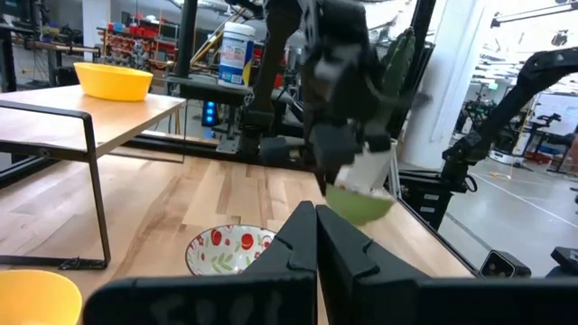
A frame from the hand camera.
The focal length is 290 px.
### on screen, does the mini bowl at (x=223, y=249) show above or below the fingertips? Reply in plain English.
In the image, the mini bowl at (x=223, y=249) is below the fingertips.

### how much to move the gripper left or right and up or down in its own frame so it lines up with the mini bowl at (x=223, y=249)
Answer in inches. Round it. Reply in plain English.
The sideways and vertical offset from the gripper's axis to the mini bowl at (x=223, y=249) is 4 in left and 6 in down.

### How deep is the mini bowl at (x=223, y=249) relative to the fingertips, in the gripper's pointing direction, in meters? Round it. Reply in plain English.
Projected onto the approach axis, the distance from the fingertips to the mini bowl at (x=223, y=249) comes to 0.19 m.

